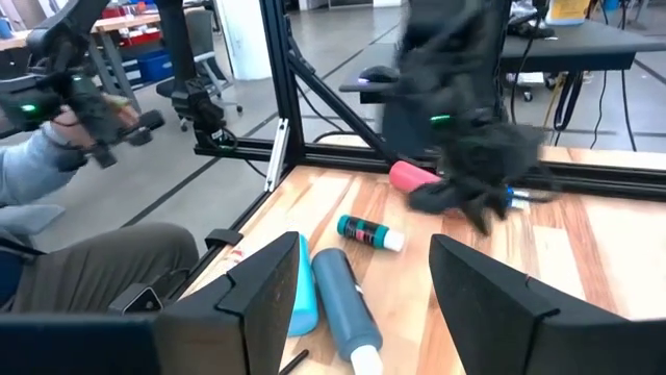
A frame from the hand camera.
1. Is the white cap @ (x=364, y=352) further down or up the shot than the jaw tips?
down
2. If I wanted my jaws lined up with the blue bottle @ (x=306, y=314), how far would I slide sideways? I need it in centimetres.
left by 4.1
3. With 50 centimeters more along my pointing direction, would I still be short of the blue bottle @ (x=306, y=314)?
no
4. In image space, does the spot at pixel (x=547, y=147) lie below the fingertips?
no
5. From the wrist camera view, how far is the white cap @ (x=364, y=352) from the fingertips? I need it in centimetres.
26.7
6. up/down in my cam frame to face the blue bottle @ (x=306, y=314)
down
